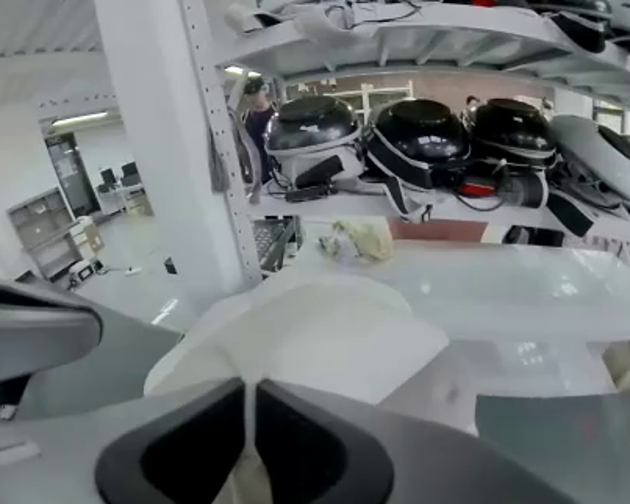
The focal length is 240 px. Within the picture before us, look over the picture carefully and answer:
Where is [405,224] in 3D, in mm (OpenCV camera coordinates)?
(466, -140, 1231)

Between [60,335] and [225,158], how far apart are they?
0.616m

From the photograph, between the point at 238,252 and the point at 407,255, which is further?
the point at 407,255

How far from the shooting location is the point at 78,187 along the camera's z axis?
3.310 m

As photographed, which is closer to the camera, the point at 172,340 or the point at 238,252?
the point at 238,252

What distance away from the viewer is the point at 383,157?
61.8cm

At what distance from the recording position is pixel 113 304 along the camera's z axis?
1796 mm

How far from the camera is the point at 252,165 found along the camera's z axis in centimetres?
62.9

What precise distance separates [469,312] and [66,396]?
6.507ft

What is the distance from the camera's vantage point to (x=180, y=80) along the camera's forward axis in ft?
1.495

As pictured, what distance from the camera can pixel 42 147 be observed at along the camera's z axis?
1861 millimetres

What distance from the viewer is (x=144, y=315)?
168.8cm

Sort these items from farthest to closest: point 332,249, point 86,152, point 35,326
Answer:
1. point 86,152
2. point 332,249
3. point 35,326

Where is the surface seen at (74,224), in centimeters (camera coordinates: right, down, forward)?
(-349.5, -48.9, 234.5)

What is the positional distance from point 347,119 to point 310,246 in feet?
2.340

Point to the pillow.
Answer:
(327,334)

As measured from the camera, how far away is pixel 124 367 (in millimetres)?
941

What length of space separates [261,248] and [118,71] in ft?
3.155
